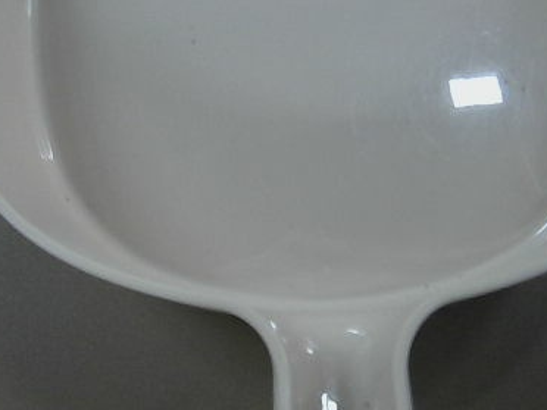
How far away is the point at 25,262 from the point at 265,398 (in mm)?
93

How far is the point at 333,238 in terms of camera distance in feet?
0.734

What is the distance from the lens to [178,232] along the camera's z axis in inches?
8.91

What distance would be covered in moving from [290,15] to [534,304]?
0.130 meters

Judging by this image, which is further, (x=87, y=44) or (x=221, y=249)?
(x=87, y=44)

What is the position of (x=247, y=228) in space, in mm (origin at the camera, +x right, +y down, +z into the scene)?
(-8, 8, 226)

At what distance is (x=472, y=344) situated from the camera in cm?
21.7

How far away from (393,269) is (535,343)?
0.168 feet

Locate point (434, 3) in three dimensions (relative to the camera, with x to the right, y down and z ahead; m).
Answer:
(0.058, -0.072, 0.246)

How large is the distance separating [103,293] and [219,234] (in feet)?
0.142

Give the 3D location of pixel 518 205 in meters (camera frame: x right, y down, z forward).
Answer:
(0.081, 0.000, 0.224)

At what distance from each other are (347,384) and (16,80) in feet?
0.493

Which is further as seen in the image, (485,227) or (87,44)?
(87,44)

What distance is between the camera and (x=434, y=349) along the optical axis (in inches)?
8.54

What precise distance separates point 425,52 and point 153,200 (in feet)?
0.354

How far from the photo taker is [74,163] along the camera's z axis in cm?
23.2

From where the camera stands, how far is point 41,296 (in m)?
0.228

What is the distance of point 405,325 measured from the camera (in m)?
0.178

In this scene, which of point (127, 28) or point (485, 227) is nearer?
point (485, 227)

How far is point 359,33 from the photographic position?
0.244 metres

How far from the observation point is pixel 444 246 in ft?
0.725
